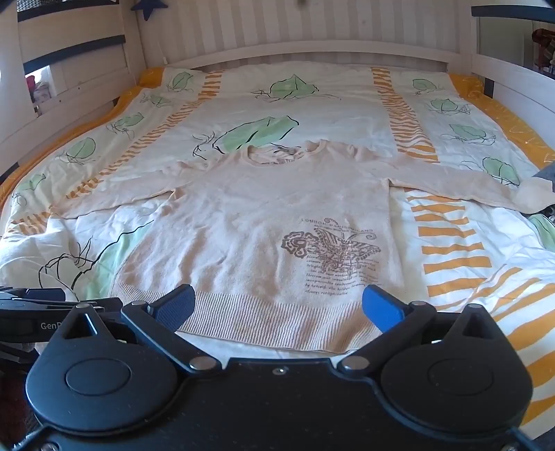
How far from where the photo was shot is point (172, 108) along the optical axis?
0.99m

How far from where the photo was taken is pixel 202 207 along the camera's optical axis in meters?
0.41

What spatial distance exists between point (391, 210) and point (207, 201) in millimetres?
295

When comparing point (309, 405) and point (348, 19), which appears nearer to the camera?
point (309, 405)

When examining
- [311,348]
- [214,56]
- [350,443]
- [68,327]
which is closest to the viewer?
[350,443]

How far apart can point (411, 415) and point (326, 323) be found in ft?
0.65

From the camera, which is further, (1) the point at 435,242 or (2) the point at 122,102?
(2) the point at 122,102

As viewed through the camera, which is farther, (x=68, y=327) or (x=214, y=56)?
(x=214, y=56)

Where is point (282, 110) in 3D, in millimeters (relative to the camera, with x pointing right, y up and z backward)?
(7, 387, -799)

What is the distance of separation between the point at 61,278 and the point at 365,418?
15.58 inches

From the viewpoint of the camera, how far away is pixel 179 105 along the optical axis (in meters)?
1.02

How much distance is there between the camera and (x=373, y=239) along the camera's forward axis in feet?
1.00

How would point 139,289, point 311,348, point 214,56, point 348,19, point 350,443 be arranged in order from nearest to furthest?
point 350,443, point 311,348, point 139,289, point 348,19, point 214,56

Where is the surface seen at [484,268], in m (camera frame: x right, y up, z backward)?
(0.246, -0.050, -0.238)

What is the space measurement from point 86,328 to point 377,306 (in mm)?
122

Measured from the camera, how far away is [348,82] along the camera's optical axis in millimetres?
1013

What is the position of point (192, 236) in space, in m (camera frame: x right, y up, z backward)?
(-0.124, -0.013, -0.353)

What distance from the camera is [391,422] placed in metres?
0.04

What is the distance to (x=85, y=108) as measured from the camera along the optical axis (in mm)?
864

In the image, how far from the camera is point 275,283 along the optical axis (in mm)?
275

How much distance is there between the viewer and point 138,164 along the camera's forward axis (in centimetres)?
63.6

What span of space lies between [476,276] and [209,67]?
147.4 cm

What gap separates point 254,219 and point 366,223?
153mm
